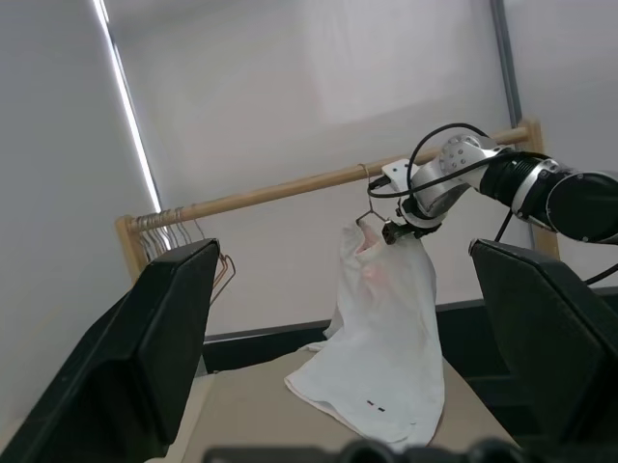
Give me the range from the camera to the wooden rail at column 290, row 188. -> The wooden rail at column 290, row 188 sits about 750mm away.
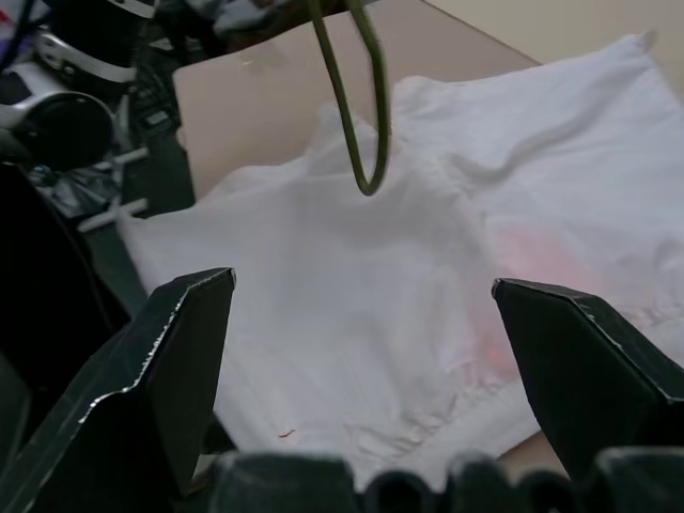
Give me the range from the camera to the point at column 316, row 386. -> The point at column 316, row 386 sits about 247mm away.
